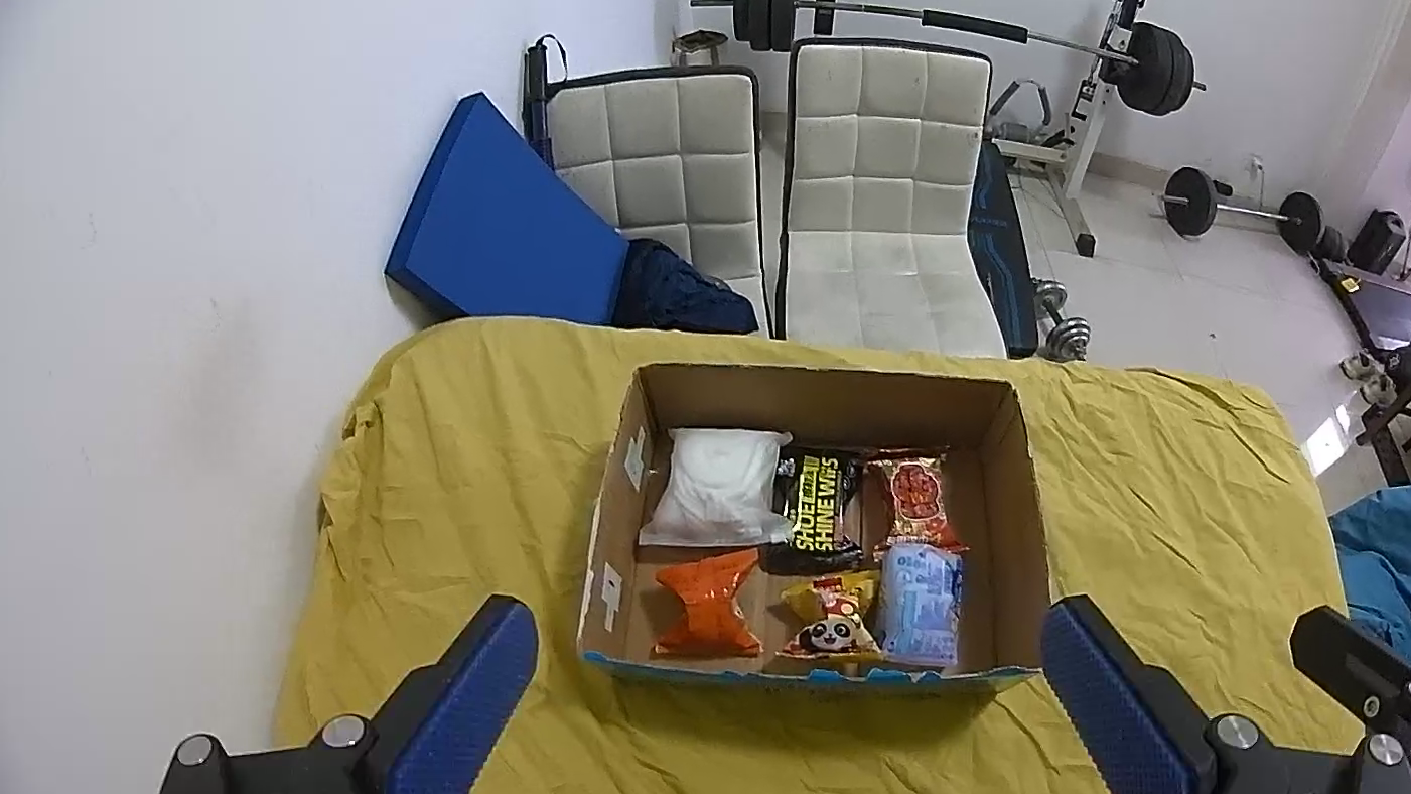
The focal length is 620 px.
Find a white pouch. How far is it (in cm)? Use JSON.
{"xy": [718, 486], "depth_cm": 50.9}
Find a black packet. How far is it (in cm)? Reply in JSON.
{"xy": [819, 513], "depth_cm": 53.9}
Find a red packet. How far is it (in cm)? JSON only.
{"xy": [914, 499], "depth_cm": 53.0}
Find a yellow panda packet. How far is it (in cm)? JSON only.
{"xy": [830, 622], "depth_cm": 44.8}
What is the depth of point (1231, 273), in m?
1.932
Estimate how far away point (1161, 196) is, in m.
2.084
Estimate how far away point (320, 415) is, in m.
0.509
